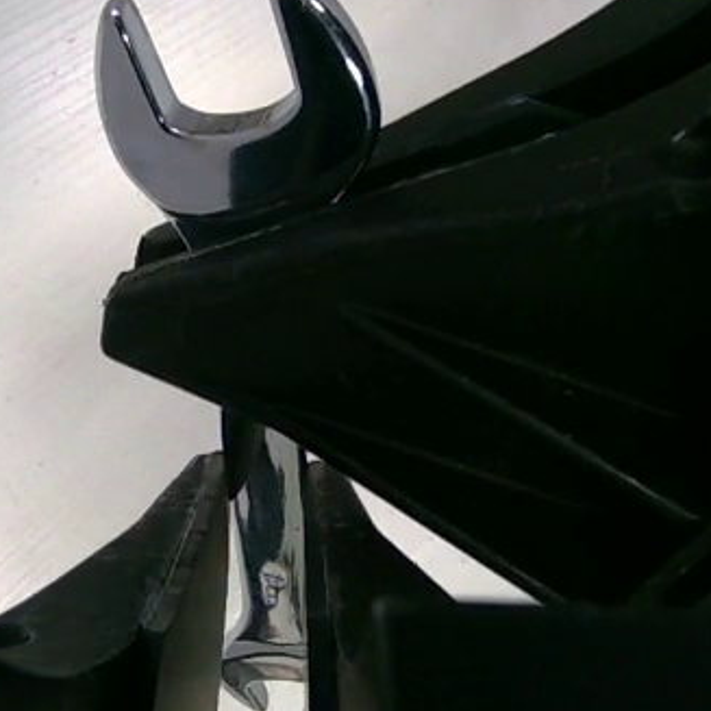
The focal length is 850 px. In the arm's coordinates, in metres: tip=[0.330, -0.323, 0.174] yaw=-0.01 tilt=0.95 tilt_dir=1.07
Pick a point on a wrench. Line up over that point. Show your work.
Wrench: pixel (229, 172)
Going straight down, the gripper lands at: (261, 477)
Error right in the picture ≈ -0.025 m
Error up in the picture ≈ 0.046 m
Picture right, in the arm's axes = (cos(yaw), sin(yaw)) = (cos(-0.01), sin(-0.01)) = (1.000, -0.010)
Picture up, in the arm's axes = (-sin(yaw), cos(yaw)) = (0.010, 1.000)
Move = error right · picture right + error up · picture up = -0.025 · (1.000, -0.010) + 0.046 · (0.010, 1.000) = (-0.025, 0.046) m
Goal = tip + move = (0.330, -0.323) + (-0.025, 0.046) = (0.305, -0.277) m
Distance to move = √((-0.025)² + 0.046²) = 0.052 m
Already lined up (within 0.02 m)? 0.052 ≥ 0.02, so no
